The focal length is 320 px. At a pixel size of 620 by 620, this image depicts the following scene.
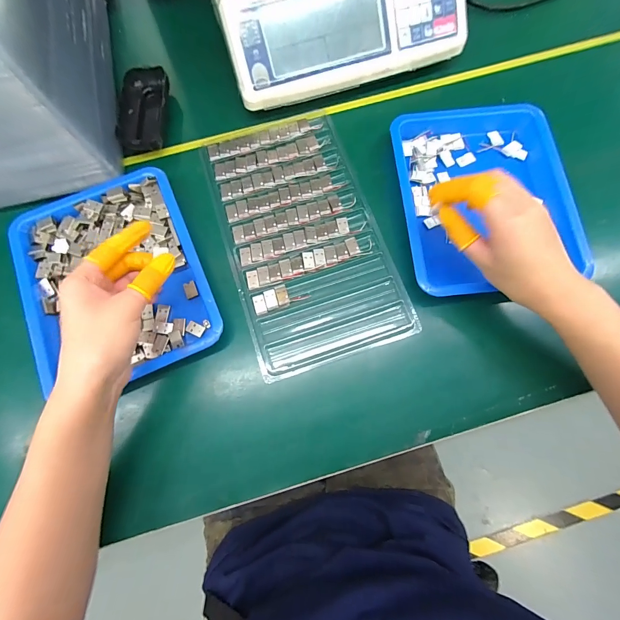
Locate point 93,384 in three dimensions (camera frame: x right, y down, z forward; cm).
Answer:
(-15.2, 5.2, 22.4)

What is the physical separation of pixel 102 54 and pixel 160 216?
230 millimetres

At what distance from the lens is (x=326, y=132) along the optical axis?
0.38m

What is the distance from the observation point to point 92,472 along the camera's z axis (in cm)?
24.4

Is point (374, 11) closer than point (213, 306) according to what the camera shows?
No

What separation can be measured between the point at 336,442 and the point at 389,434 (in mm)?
51

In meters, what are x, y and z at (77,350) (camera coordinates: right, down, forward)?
(-0.164, 0.029, 0.224)

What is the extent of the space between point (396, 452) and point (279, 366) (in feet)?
0.44

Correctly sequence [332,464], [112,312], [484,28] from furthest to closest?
[484,28], [332,464], [112,312]

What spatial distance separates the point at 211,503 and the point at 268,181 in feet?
1.10

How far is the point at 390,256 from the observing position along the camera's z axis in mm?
345

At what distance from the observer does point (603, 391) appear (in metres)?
0.27

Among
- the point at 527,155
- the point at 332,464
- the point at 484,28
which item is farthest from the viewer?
the point at 484,28

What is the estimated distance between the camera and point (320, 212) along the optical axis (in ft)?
1.16

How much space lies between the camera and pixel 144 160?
1.240ft

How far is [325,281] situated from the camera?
0.34m

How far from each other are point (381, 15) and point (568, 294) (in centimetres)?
35.6

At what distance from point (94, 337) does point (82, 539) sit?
0.17 meters

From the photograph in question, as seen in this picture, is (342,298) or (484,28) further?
(484,28)

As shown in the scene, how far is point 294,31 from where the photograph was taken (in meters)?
0.35

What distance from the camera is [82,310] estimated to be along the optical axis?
9.09 inches

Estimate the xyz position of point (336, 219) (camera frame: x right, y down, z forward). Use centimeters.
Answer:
(2.9, -9.9, 35.0)

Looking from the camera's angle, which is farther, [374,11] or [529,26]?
[529,26]
